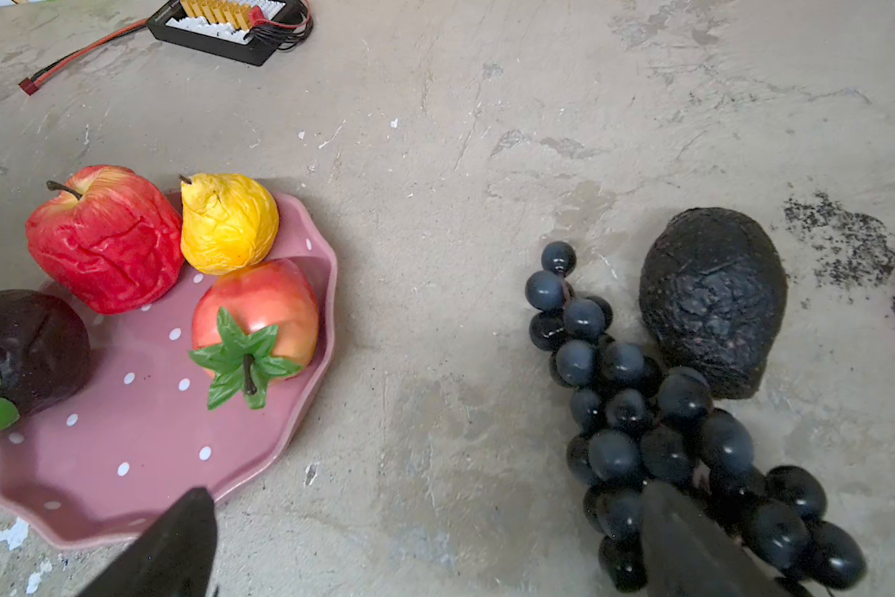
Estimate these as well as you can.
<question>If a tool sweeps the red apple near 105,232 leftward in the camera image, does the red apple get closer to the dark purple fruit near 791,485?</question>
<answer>no</answer>
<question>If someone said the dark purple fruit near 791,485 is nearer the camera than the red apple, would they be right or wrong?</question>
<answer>right</answer>
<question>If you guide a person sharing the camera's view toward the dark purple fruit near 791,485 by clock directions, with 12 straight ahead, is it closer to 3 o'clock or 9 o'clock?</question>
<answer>3 o'clock</answer>
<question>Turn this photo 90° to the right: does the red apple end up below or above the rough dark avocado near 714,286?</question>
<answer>above</answer>
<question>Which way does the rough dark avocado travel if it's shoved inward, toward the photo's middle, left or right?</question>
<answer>left</answer>
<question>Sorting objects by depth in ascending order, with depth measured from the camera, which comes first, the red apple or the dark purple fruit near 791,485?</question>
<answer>the dark purple fruit</answer>
